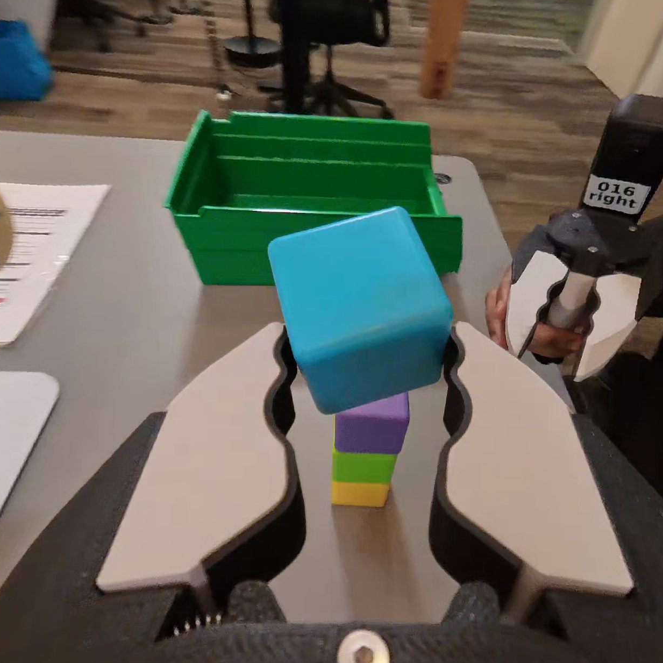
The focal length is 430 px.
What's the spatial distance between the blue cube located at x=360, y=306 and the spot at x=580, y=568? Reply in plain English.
2.8 inches or so.

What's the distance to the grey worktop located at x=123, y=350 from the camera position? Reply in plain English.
Depth: 17.1 inches.

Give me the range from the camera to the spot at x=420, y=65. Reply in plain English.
The camera is 126.8 inches from the spot at x=420, y=65.

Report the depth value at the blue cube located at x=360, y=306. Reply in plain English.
The blue cube located at x=360, y=306 sits about 4.3 inches away.

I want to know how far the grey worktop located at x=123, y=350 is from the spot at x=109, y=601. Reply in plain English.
16.1 inches

